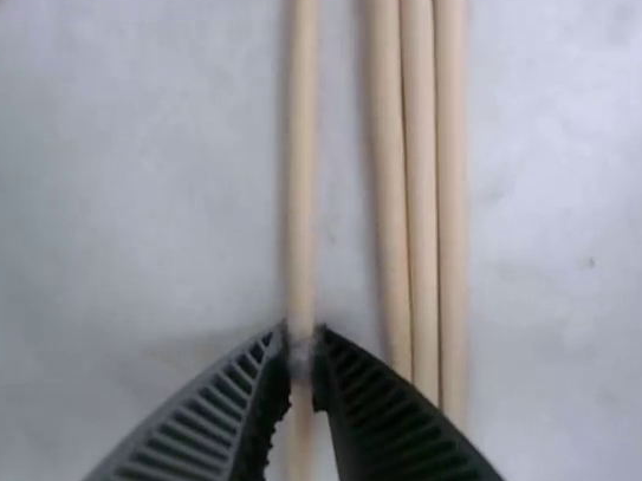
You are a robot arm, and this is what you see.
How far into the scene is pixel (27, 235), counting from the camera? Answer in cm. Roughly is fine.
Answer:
13
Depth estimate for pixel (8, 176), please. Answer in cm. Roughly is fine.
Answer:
13
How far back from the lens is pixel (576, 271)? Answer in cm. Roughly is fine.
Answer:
12
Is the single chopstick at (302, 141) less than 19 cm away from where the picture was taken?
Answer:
yes
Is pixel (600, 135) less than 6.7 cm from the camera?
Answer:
no
